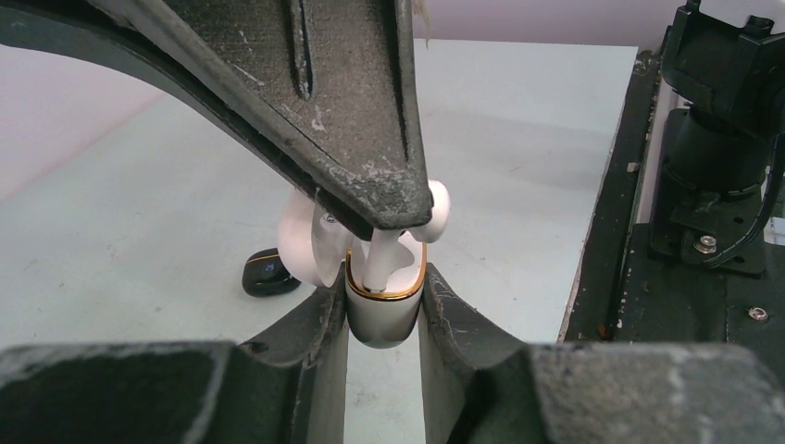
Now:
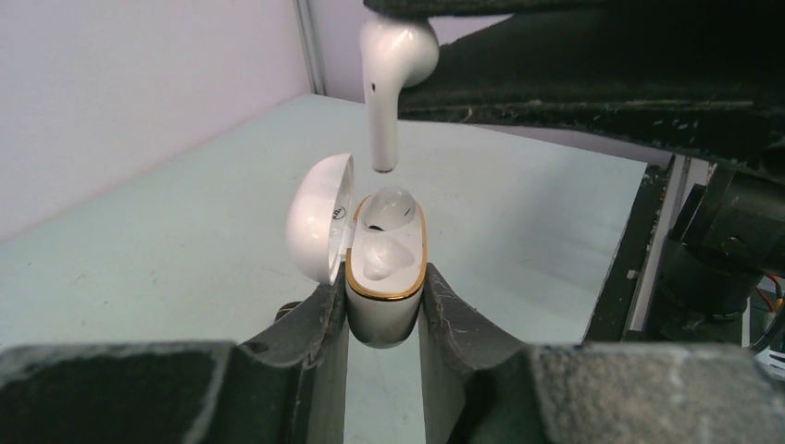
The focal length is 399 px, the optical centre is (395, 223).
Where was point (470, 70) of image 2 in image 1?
moved
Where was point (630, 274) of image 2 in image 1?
[631, 167]
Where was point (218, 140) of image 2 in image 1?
[166, 98]
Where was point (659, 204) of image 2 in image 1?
[655, 90]
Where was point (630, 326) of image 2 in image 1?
[636, 221]
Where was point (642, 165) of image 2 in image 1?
[633, 50]
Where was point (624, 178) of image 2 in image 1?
[614, 68]
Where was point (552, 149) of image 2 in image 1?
[531, 49]
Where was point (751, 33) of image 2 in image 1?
out of view
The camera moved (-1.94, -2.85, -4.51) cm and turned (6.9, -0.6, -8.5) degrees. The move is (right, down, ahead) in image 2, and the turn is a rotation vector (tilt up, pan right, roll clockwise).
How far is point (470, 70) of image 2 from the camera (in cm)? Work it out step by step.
Match in image 1: it moved, so can't triangulate
Depth ≈ 8.0 cm
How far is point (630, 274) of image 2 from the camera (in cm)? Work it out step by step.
Match in image 1: (631, 167)
Lens distortion: small
Corrected for the turn = (631, 167) rotated by (-6.9, 0.6, 8.5) degrees = (638, 251)
Parallax in y = 251 − 274 = -23 px
Pixels from centre = 251 − 223 = 28 px
Depth = (focal length × move down − pixels from centre × move ahead) ÷ parallax = (399 × (-2.85) − 28 × (-4.51)) ÷ (-23) = (-1137.15 − (-126.28)) ÷ (-23) = -1010.87 ÷ (-23) = 44.0 cm
